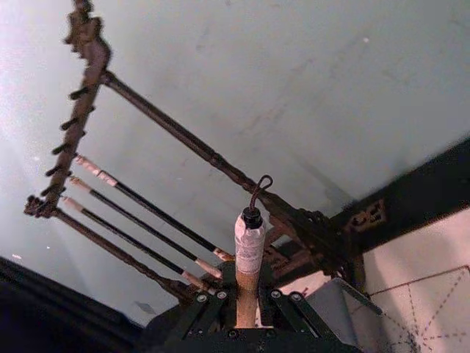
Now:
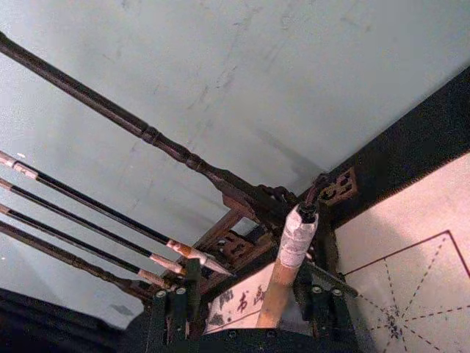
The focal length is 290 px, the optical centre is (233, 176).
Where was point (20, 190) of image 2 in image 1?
[98, 194]
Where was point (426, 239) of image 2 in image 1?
[447, 271]
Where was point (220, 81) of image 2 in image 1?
[271, 114]
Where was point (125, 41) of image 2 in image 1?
[194, 75]
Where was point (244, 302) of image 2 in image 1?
hidden
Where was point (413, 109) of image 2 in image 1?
[443, 153]
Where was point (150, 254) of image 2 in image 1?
[196, 258]
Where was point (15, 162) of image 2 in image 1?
[100, 171]
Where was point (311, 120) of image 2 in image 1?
[348, 153]
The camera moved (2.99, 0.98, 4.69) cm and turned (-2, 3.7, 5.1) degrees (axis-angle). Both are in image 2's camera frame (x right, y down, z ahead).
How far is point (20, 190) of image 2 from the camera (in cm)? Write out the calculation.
Same point in image 1: (98, 194)
Lens distortion: small
Without the rotation = (98, 194) rotated by (2, -3.7, -5.1) degrees = (77, 197)
Disparity in x = 77 - 20 = 57 px
Pixels from centre = 77 - 233 = -156 px
Depth = (focal length * move right - pixels from centre * move ahead) / disparity = (290 * 2.99 - (-156) * 4.69) / 57 = (867.1 - (-731.64)) / 57 = 1598.74 / 57 = 28.0 cm
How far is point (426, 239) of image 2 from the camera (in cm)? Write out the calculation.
Same point in image 1: (447, 271)
Lens distortion: small
Without the rotation = (447, 271) rotated by (2, -3.7, -5.1) degrees = (424, 239)
Disparity in x = 424 - 426 = -2 px, too small to triangulate
Depth: about 20.7 cm
